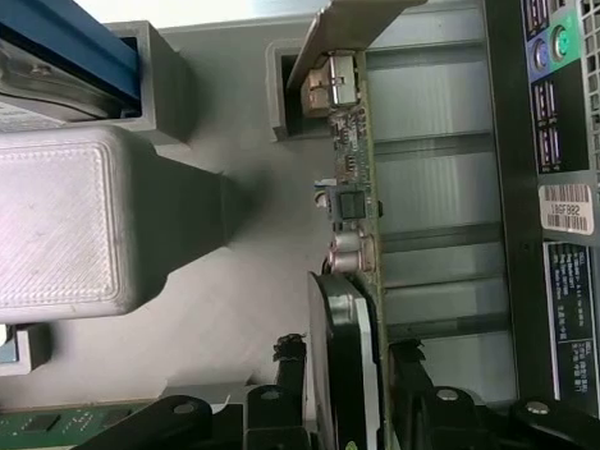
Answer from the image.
* **lens-to-surface at <172, 13> distance (metres):** 0.22
* **the surface at <559, 303> distance from lens (metres):** 0.20
* **farther of the surface at <236, 349> and the surface at <550, 421>:** surface at <236, 349>
* **camera depth of the surface at <211, 356> (metres):** 0.22
* **the surface at <211, 356> ↔ the surface at <236, 349> distance (metres):** 0.01
* **the surface at <181, 30> camera range (metres):** 0.22
* **the surface at <187, 303> depth value (metres):** 0.22
